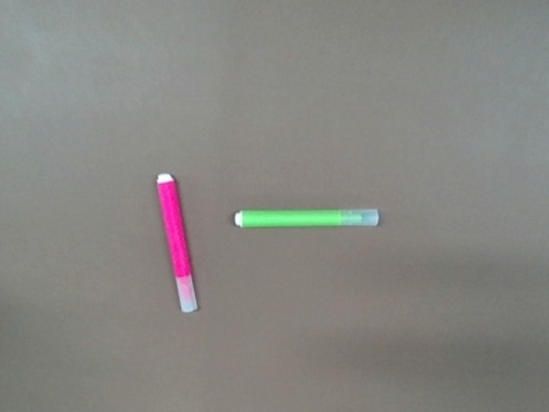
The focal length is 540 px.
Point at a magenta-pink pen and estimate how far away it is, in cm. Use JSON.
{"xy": [167, 192], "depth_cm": 49.6}
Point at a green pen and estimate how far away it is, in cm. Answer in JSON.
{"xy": [248, 217], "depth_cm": 50.5}
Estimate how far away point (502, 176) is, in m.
0.50
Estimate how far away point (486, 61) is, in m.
0.47
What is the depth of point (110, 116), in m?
0.49
